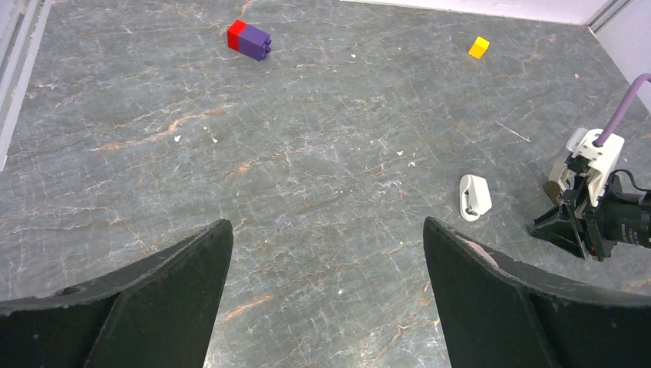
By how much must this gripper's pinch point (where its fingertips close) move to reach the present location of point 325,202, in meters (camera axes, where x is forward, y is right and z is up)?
(0.290, -0.005, -0.004)

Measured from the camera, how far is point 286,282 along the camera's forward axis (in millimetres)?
383

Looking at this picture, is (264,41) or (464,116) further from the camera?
(464,116)

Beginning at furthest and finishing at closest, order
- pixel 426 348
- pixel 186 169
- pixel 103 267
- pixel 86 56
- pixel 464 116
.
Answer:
pixel 464 116 > pixel 86 56 > pixel 186 169 > pixel 426 348 > pixel 103 267

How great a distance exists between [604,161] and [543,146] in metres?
0.259

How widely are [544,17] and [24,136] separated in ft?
3.329

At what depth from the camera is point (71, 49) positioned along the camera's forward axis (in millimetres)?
463

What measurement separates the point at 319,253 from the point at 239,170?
150mm

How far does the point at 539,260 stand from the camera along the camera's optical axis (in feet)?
1.536

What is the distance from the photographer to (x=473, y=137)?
1.798 feet

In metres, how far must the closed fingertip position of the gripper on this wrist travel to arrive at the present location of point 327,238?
0.272

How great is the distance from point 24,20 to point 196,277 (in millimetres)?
607

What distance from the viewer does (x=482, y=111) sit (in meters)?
0.583

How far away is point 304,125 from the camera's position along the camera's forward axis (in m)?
0.488

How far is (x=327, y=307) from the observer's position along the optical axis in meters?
0.380

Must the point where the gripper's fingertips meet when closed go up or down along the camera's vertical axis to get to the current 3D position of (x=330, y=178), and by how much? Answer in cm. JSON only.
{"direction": "up", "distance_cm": 2.8}

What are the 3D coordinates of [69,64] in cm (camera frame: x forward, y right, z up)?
(45.2, -36.0, 16.7)

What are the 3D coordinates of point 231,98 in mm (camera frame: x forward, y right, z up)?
(482, -145, 126)

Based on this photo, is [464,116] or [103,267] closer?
[103,267]

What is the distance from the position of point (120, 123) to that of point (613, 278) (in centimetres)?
72.3

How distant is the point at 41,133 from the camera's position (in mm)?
401

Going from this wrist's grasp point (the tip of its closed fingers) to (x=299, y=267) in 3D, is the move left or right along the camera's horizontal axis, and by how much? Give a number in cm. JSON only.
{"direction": "left", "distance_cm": 3.6}

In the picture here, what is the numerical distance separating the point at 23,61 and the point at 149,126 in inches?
7.61

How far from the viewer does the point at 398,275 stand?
0.415m

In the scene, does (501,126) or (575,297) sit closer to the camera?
(575,297)

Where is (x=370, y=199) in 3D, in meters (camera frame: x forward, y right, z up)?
(0.455, 0.054, -0.020)

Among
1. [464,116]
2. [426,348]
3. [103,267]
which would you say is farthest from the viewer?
[464,116]
